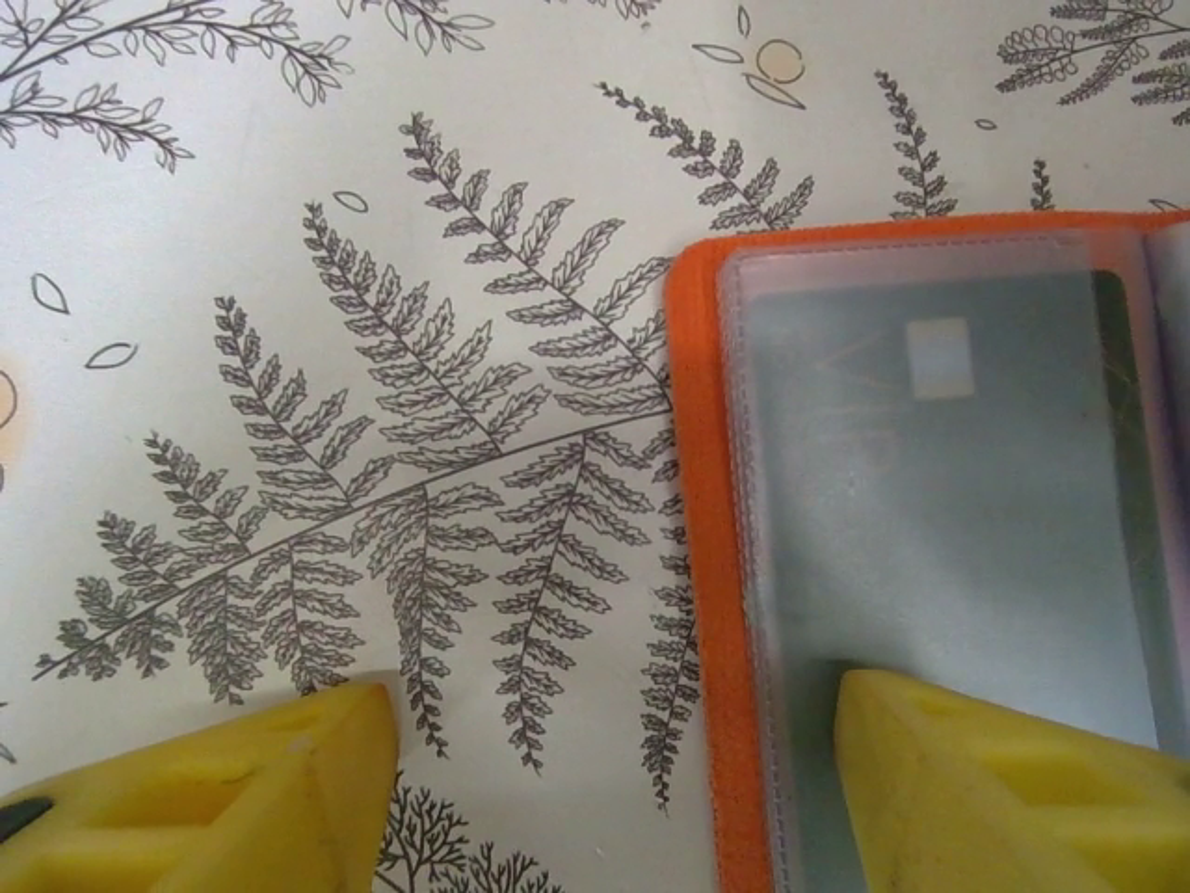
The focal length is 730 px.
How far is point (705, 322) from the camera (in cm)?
10.0
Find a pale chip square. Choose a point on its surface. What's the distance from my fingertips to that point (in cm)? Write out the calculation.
Where the fingertips would meet: pixel (615, 713), depth ≈ 9.4 cm
Pale chip square: pixel (938, 358), depth ≈ 10.0 cm
Ahead = object depth − fingertip depth = 10.0 − 9.4 = 0.6 cm
Right of the fingertips ≈ 4.5 cm
Down from the fingertips ≈ -4.7 cm
Straight-line distance = √(ahead² + right² + down²) = √(0.6² + 4.5² + (-4.7)²) = 6.5 cm
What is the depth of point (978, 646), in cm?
9.7
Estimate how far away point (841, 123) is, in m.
0.110
